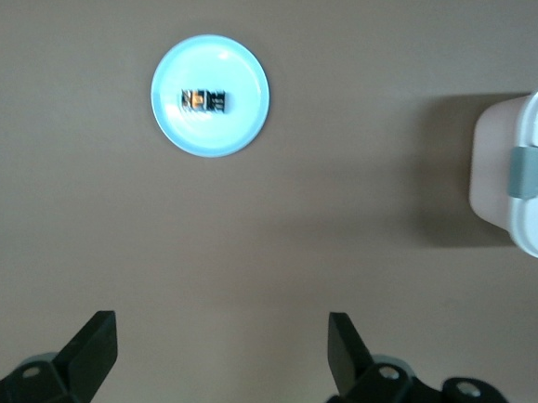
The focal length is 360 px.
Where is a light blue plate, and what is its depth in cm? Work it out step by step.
Pixel: (203, 62)
Edges: (209, 35), (209, 156)
Apparent size = 156 - 35 = 121 px
True size ≈ 18.6 cm
Distance = focal length × true size / apparent size = 360 × 18.6 / 121 = 55.3 cm
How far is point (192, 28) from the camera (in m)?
0.566
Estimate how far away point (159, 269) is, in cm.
63.3
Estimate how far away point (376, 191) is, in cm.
61.0
